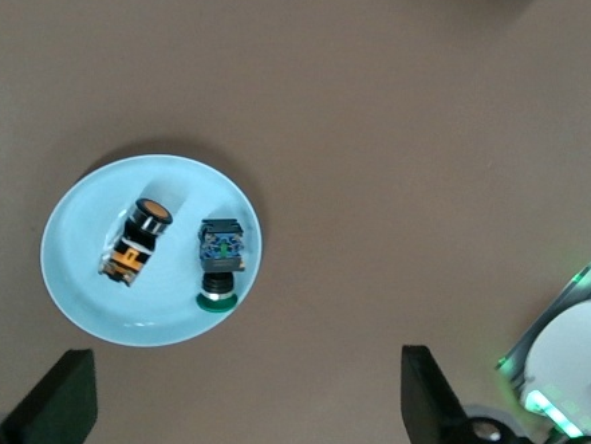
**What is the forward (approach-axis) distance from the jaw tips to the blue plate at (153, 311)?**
309 mm.

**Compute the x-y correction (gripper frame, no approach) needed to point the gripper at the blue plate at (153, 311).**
112 mm to the left; 106 mm down.

